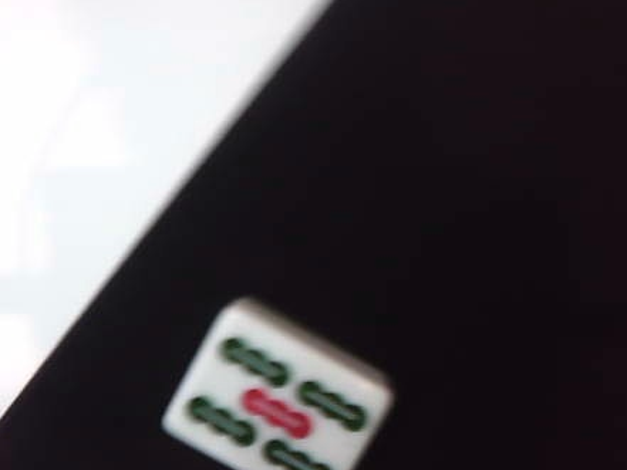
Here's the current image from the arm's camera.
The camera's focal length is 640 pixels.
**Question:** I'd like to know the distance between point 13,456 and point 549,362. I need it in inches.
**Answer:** 5.7 in.

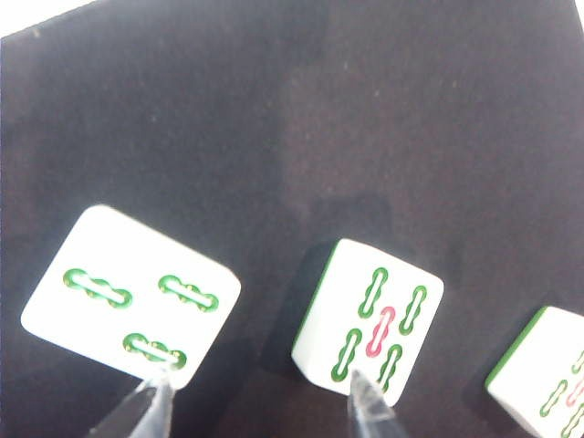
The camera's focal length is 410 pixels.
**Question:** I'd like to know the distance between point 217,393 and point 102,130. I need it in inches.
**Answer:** 3.5 in.

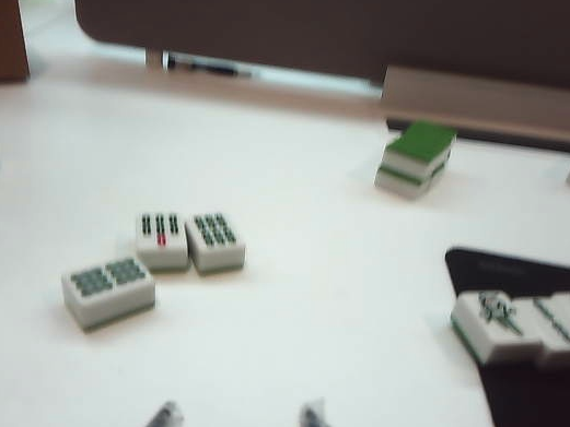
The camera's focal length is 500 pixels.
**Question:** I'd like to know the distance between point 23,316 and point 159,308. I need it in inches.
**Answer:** 3.0 in.

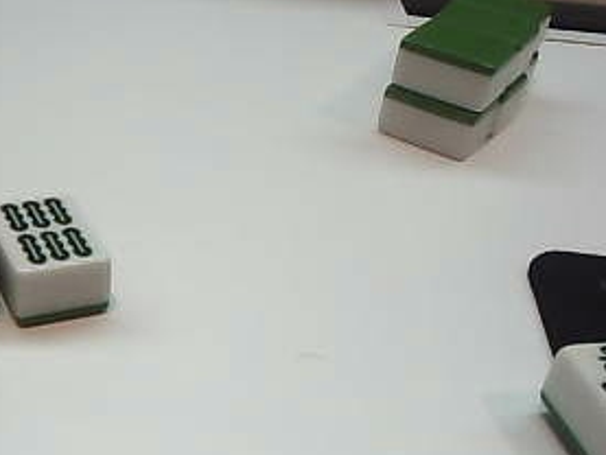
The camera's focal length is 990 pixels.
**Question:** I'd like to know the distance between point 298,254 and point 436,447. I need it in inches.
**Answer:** 4.2 in.

